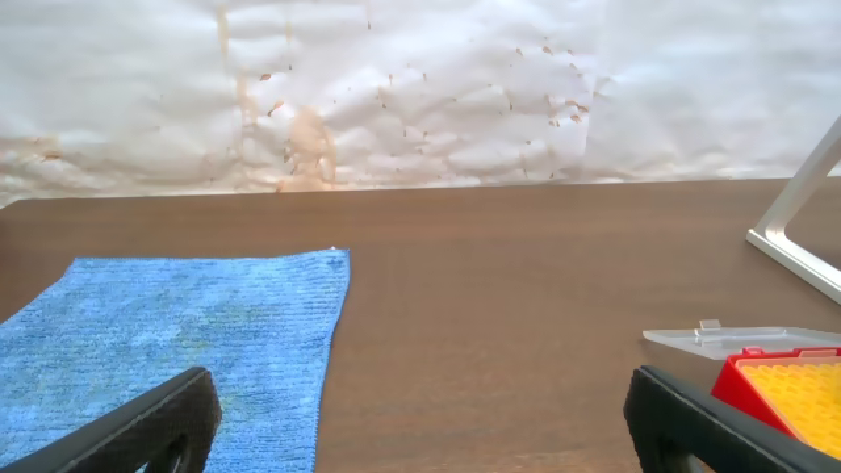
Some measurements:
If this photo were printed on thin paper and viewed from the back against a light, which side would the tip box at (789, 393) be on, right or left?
left
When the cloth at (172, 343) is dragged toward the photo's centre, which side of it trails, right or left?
left
